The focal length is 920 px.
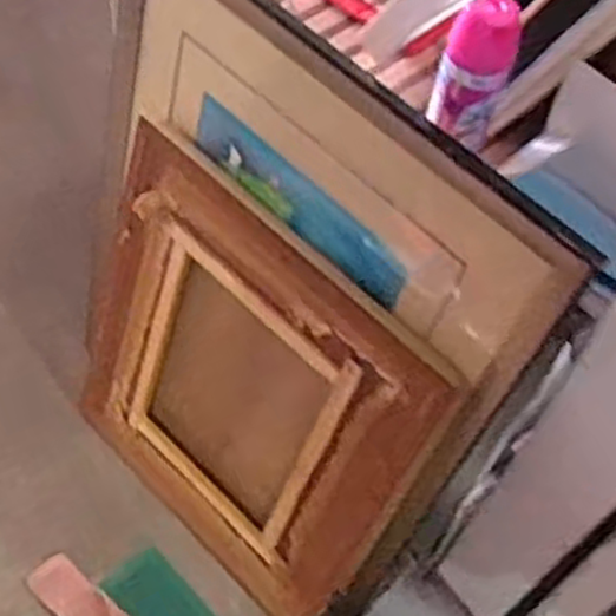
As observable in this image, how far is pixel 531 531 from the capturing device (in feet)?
3.906

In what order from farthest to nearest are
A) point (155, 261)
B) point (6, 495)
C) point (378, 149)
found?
point (6, 495), point (155, 261), point (378, 149)

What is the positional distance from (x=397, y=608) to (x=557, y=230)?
0.782 meters

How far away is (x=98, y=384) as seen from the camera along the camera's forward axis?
5.048 ft

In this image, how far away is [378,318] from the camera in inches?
42.48

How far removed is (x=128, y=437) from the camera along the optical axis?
4.986ft

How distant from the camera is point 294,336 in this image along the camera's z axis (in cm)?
115.5

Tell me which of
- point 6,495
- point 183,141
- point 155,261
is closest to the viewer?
point 183,141

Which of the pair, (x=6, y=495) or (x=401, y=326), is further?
(x=6, y=495)

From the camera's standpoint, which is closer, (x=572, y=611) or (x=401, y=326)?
(x=401, y=326)

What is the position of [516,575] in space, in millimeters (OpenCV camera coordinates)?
(277, 355, 1246)

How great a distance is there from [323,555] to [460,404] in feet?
1.383

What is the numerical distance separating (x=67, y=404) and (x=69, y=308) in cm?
17.3

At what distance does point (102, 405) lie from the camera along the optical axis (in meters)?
1.555

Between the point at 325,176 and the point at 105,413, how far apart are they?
68.1cm

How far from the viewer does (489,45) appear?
84.7cm

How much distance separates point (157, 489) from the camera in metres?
1.509

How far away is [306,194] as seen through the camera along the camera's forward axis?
1.103m

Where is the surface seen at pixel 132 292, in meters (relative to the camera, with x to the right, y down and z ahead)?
(-0.259, -0.024, 1.368)

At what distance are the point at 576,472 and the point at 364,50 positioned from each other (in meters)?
0.552

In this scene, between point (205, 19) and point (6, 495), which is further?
point (6, 495)

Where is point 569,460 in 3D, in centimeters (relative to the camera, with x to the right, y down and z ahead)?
(30.2, 17.6, 107.8)

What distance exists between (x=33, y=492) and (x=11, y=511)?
47mm
